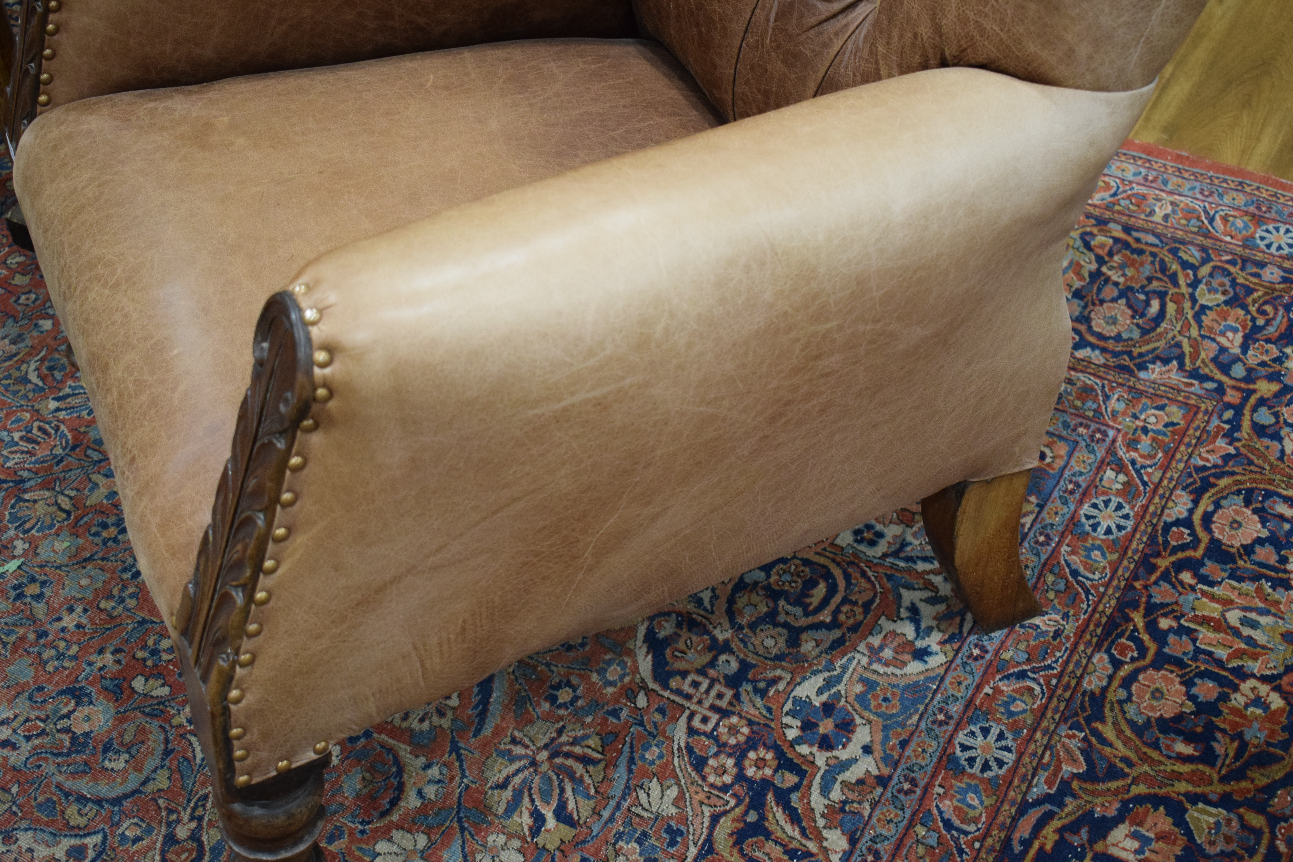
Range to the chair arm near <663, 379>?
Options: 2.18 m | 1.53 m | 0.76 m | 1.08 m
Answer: 1.08 m
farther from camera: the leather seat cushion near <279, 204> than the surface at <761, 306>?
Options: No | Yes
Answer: Yes
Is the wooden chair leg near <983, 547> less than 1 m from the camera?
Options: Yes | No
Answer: No
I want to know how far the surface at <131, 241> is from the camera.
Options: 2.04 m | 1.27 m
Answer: 1.27 m
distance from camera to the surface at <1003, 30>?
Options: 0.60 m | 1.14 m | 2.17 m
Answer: 1.14 m
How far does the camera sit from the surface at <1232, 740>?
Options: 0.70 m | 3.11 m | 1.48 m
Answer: 1.48 m
